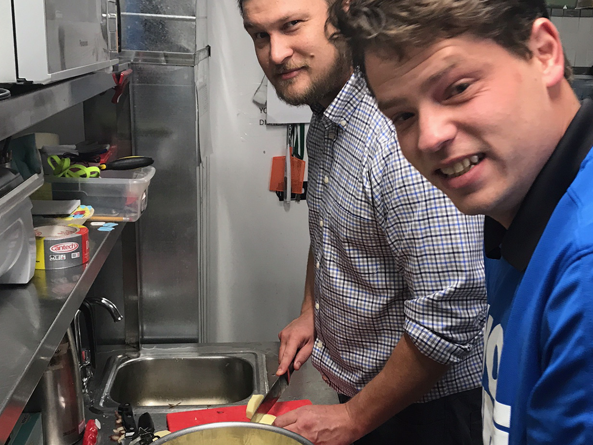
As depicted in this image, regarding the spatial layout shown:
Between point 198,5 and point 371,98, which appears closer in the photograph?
point 371,98

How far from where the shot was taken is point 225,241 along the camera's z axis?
265cm

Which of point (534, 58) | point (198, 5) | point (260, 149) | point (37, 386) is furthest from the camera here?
point (260, 149)

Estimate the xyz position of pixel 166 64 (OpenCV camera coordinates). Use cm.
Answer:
(-43, -52, 194)

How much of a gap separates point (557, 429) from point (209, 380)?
1.60m

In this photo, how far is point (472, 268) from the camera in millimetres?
1078

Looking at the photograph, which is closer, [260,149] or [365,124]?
[365,124]

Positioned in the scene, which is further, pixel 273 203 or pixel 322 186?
pixel 273 203

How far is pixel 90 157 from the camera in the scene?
1714 millimetres

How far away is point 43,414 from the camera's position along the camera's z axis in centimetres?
140

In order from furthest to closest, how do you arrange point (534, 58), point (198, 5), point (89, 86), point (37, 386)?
point (198, 5) → point (37, 386) → point (89, 86) → point (534, 58)

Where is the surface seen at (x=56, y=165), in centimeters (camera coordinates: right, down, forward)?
(-64, -15, 157)

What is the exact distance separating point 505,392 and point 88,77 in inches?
37.4

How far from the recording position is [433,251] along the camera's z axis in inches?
42.0

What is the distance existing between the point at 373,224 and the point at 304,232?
149cm

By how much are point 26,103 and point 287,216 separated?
6.19 ft

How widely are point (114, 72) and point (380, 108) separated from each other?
103cm

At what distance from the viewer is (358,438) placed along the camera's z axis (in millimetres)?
1276

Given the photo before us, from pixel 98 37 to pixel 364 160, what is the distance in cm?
62

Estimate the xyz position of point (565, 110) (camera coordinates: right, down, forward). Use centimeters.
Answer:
(28, -12, 62)

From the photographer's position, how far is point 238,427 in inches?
41.6

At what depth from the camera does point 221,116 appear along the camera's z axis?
2491mm

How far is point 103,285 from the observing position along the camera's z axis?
2091 mm
